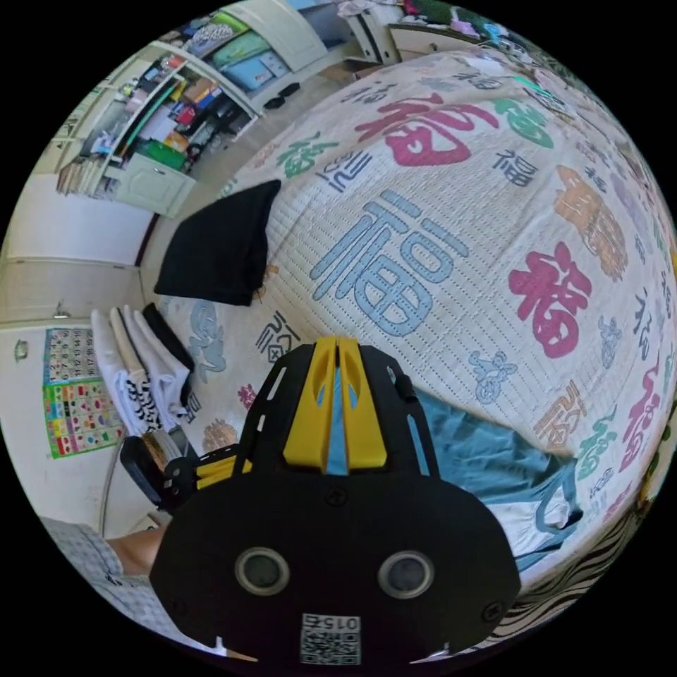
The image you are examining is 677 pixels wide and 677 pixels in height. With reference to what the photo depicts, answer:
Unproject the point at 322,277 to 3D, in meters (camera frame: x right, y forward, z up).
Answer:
(-0.020, 0.217, 0.076)

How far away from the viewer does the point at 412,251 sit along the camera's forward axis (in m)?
0.184

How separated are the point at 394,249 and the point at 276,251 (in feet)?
0.486

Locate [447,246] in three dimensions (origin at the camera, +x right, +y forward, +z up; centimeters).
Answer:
(10.9, 17.0, 10.0)

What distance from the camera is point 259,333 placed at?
10.06 inches

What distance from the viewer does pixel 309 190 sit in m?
0.208

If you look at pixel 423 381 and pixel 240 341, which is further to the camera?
pixel 240 341

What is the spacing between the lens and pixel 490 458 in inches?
6.39

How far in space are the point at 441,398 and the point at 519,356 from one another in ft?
0.307

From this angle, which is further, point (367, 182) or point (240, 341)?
point (240, 341)

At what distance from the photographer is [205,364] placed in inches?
12.37

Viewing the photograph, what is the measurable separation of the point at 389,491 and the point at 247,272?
25.2 centimetres

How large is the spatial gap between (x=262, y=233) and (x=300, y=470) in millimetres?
268

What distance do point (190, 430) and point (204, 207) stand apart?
46.0cm

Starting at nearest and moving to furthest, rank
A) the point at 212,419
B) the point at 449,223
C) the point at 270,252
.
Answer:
1. the point at 449,223
2. the point at 270,252
3. the point at 212,419

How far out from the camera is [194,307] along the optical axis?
0.317 meters

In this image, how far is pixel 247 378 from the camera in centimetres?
27.3

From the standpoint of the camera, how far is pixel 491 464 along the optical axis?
161 millimetres

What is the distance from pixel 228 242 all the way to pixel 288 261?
0.095 meters

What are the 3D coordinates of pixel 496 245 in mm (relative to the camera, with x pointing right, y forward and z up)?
(160, 151, 102)

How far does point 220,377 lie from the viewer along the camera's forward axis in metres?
0.300

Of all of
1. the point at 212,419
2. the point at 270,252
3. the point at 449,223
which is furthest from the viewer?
the point at 212,419
